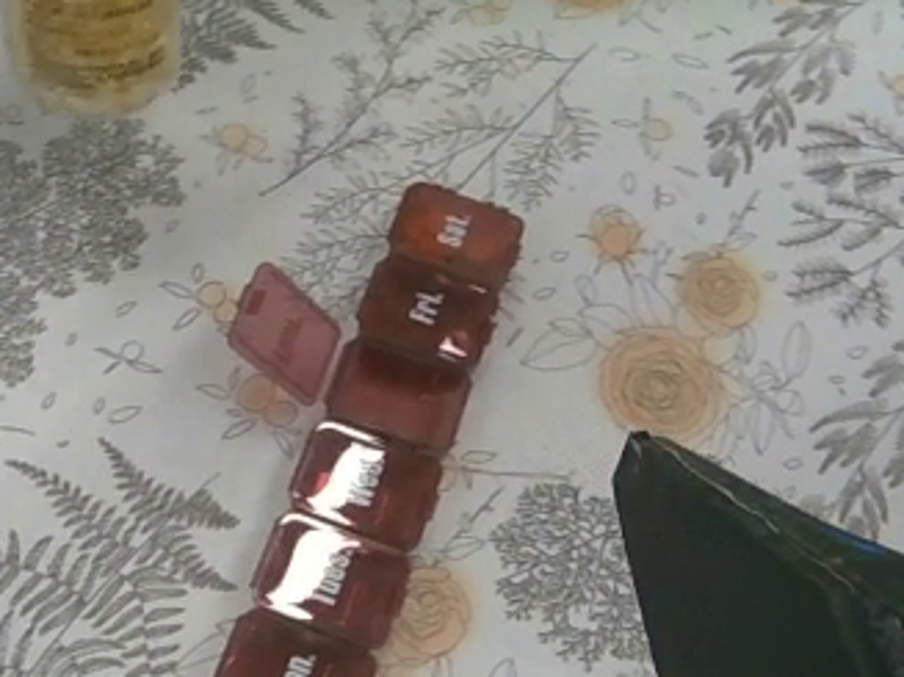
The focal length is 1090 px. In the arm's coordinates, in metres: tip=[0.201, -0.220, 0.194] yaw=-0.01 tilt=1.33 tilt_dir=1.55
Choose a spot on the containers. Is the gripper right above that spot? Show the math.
Containers: pixel (349, 534)
Going straight down, the gripper lands at: (267, 648)
Error right in the picture ~ 0.022 m
Error up in the picture ~ 0.031 m
Picture right, in the arm's axes = (cos(yaw), sin(yaw)) = (cos(-0.01), sin(-0.01)) = (1.000, -0.010)
Picture up, in the arm's axes = (-sin(yaw), cos(yaw)) = (0.010, 1.000)
Move = error right * picture right + error up * picture up = 0.022 * (1.000, -0.010) + 0.031 * (0.010, 1.000) = (0.022, 0.031) m
Target = tip + move = (0.201, -0.220) + (0.022, 0.031) = (0.223, -0.189) m
Distance to move = sqrt(0.022**2 + 0.031**2) = 0.038 m
Lined up (within 0.02 m)? 0.038 >= 0.02, so no
